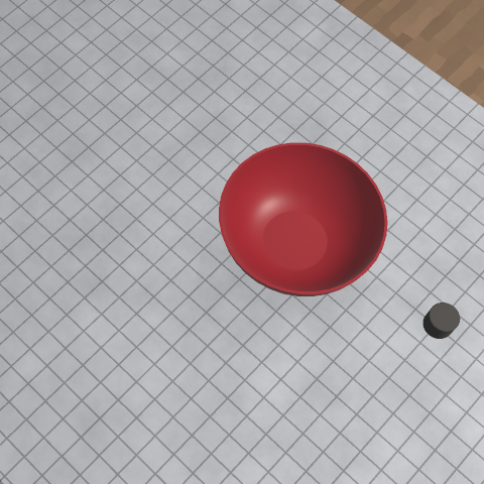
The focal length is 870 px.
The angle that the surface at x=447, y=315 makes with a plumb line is 90°.
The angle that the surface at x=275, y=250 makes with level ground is 0°.
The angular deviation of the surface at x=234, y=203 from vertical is 28°.
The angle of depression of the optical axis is 66°.
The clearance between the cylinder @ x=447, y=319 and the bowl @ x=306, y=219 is 3.2 in.
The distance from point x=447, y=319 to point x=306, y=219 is 7.5 in.
